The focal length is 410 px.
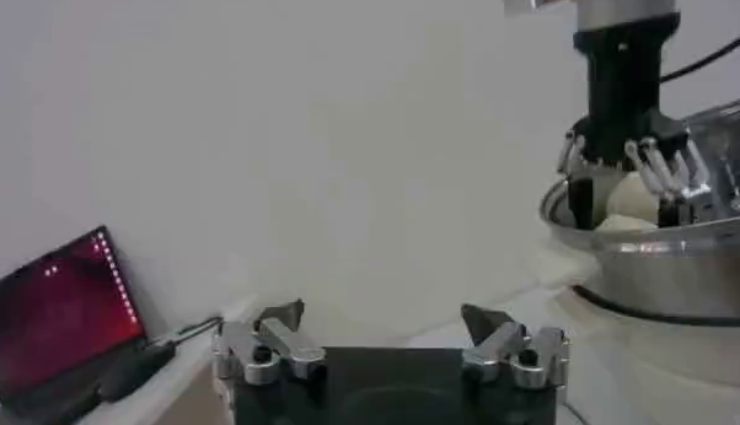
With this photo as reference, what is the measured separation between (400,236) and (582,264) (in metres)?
0.422

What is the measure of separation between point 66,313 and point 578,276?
35.61 inches

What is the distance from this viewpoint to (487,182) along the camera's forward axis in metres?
0.690

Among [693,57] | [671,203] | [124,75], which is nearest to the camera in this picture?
[671,203]

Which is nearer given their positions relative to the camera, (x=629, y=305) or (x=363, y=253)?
(x=629, y=305)

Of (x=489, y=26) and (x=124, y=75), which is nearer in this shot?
(x=489, y=26)

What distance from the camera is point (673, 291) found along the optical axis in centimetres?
27.6

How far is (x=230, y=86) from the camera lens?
0.698m

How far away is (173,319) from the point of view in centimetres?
81.1

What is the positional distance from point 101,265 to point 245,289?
0.930 feet

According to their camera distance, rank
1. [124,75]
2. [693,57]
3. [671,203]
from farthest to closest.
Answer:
[124,75], [693,57], [671,203]

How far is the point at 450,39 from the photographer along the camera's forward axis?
64.2 cm

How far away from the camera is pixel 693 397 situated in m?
0.312

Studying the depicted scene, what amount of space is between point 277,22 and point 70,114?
1.417 feet

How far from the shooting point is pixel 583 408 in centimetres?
44.8

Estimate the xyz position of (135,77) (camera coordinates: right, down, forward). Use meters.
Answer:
(-0.419, -0.241, 0.711)

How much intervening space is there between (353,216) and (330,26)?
0.322 m

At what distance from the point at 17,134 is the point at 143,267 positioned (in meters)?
0.344

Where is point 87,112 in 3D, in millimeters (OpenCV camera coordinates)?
(-522, -185, 735)

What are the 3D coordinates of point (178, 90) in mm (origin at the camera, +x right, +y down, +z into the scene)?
(-339, -217, 708)

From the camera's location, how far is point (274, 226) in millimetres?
749

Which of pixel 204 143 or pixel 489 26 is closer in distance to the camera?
pixel 489 26

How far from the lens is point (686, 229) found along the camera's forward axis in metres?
0.254
